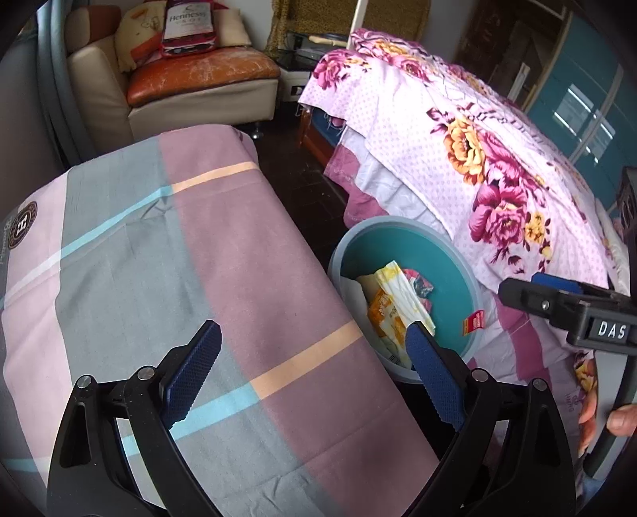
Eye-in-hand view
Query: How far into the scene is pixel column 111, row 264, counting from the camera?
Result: 0.168 meters.
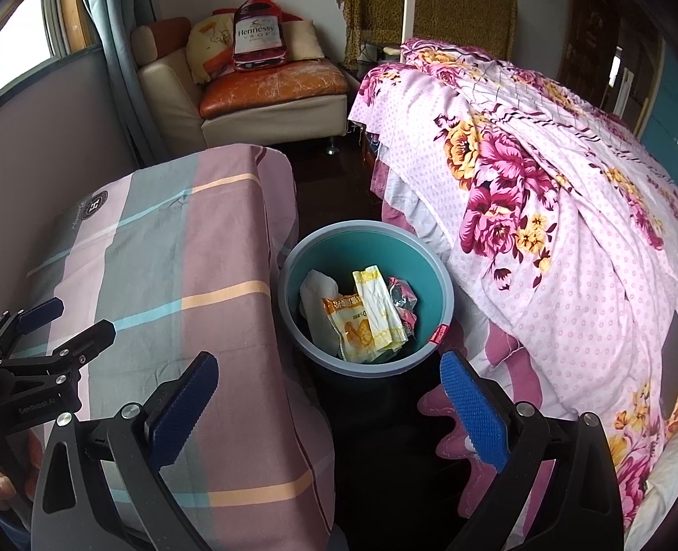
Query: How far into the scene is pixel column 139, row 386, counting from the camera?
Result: 0.215 meters.
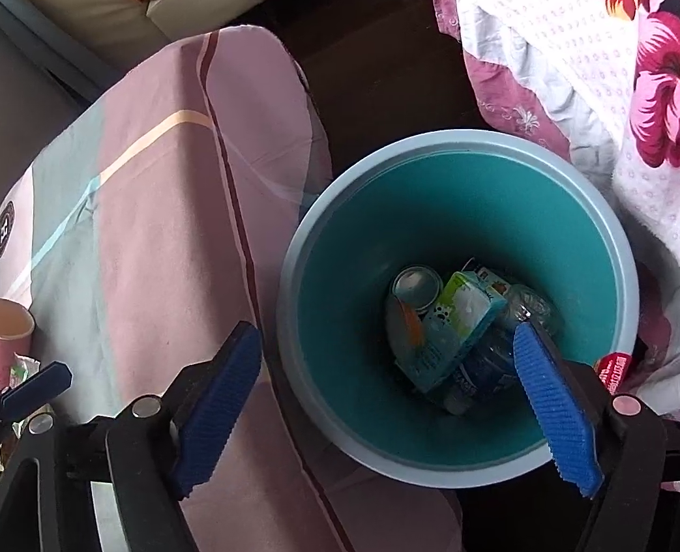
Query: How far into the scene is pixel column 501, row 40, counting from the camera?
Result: 0.352 meters.
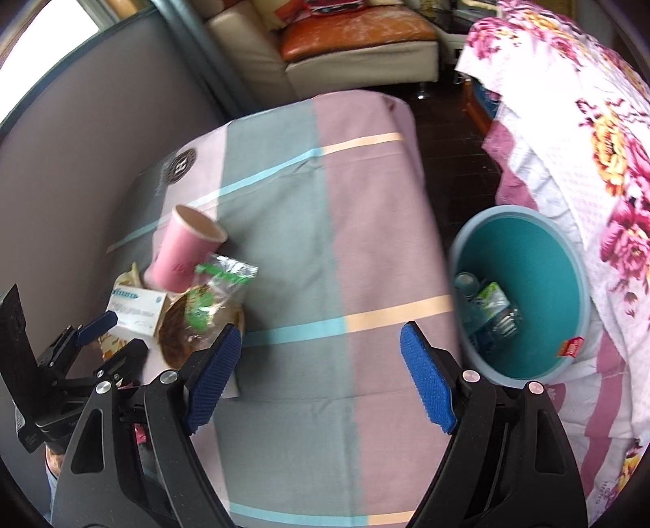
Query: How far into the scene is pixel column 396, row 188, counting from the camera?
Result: 0.247 meters.
